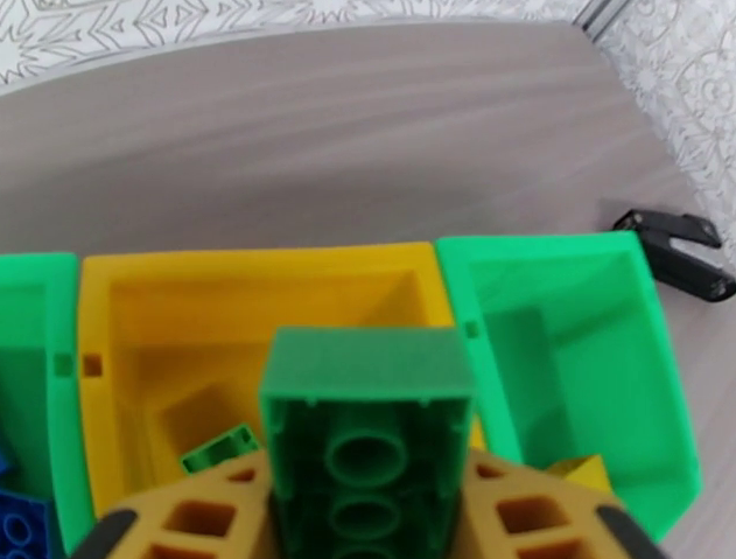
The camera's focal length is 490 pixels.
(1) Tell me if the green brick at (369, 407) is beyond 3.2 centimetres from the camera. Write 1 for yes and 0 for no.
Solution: 1
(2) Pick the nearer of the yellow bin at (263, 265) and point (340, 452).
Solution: I'd say point (340, 452).
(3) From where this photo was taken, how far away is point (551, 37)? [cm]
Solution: That's 41.5 centimetres.
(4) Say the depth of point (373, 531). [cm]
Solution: 7.4 centimetres or so.
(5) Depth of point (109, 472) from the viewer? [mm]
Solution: That's 109 millimetres.
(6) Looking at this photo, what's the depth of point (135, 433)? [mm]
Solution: I'd say 147 millimetres.
